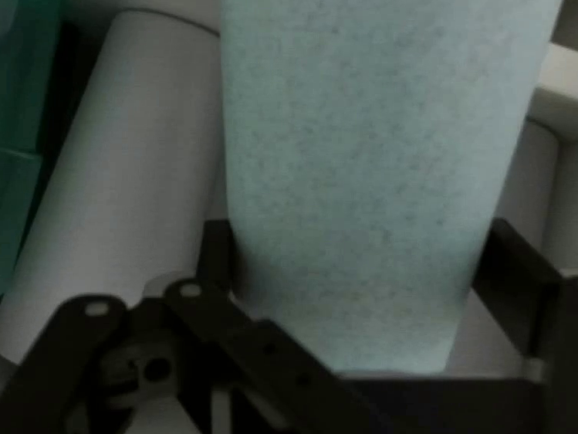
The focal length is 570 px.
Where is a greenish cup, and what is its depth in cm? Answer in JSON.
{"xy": [385, 143], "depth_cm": 11.9}
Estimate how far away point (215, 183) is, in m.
0.286
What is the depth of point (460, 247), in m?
0.134
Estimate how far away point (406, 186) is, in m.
0.123
